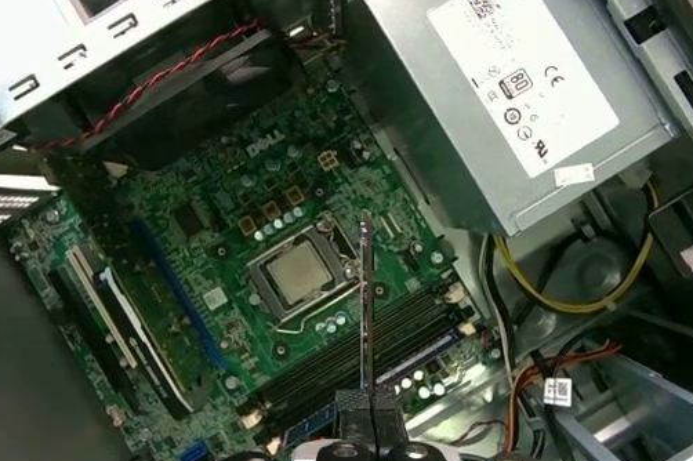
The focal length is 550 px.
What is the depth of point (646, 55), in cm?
20.8
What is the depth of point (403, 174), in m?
0.365
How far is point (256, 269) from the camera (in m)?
0.352
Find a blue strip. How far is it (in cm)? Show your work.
Location: (137, 224)
Opposite edges: (135, 218), (224, 369)
Span in pixels = √((224 - 135)² + (369 - 218)²) = 175 px
Actual span ≈ 11.4 cm
Distance = focal length × actual span / span in pixels = 550 × 11.4 / 175 = 35.8 cm
